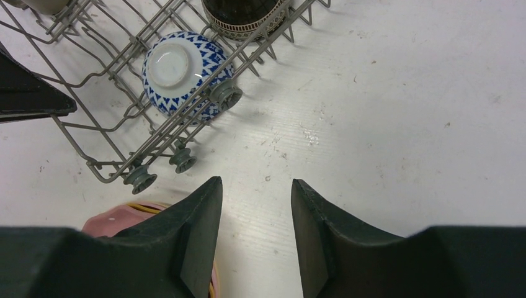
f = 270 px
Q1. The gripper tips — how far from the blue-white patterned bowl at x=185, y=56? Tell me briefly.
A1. The separation between the fingertips and the blue-white patterned bowl at x=185, y=56 measures 200 millimeters.

